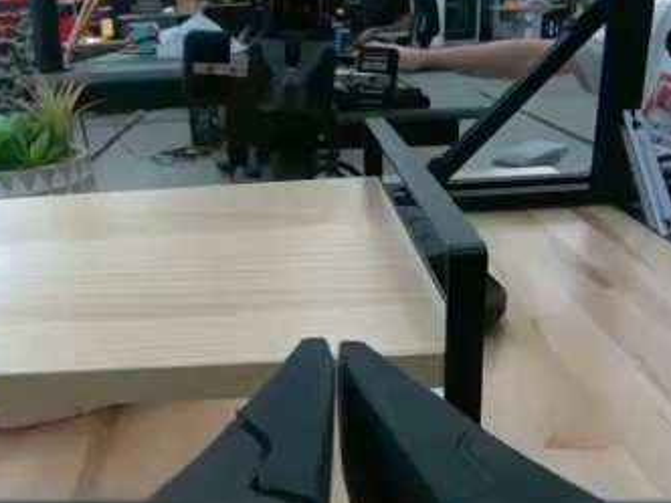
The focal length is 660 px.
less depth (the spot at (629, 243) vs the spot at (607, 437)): the spot at (607, 437)
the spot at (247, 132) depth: 730 mm
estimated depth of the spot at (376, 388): 86 mm
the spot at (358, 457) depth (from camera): 88 mm
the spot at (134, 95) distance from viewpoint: 1192 mm
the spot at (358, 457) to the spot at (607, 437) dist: 423 mm
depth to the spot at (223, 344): 201 mm
